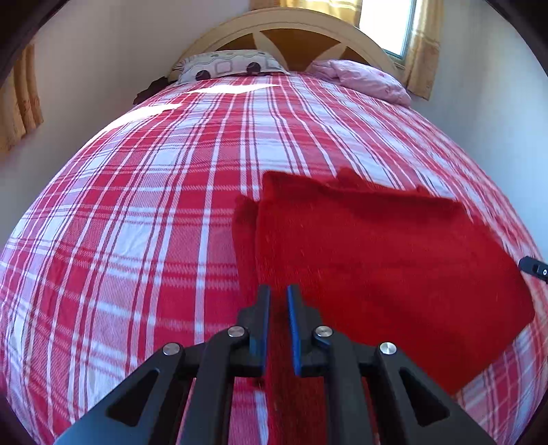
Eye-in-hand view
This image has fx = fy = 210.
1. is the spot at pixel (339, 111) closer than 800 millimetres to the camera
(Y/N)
Y.
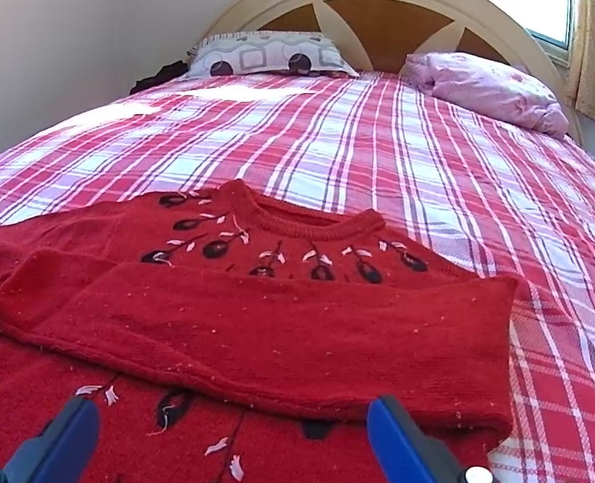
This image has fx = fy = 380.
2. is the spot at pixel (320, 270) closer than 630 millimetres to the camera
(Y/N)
Y.
